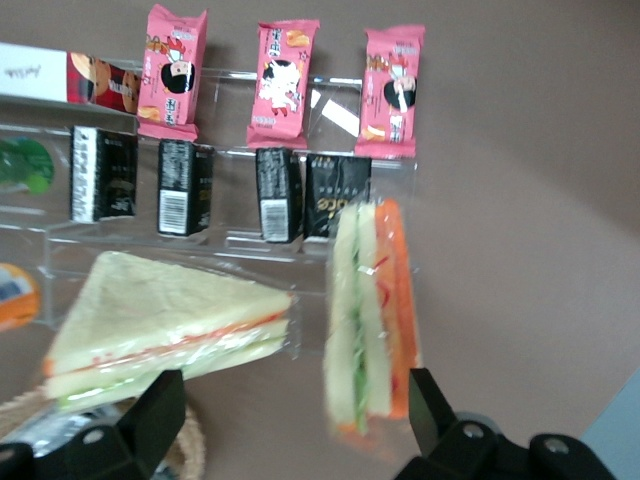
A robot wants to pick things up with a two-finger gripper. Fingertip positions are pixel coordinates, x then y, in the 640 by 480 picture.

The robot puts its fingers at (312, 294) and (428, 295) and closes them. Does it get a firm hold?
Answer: Yes

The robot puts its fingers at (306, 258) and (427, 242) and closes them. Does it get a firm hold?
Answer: Yes

